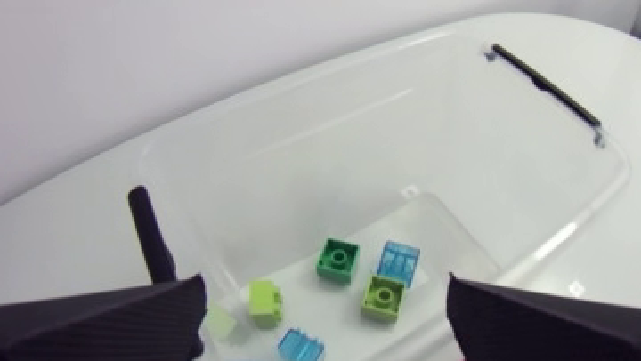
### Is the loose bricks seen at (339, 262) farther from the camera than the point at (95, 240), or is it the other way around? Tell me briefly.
Farther: the point at (95, 240)

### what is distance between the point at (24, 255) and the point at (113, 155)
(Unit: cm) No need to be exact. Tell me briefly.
Around 18 centimeters, point to point.

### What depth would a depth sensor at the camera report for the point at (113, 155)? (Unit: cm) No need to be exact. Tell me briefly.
Estimated at 49 centimeters.

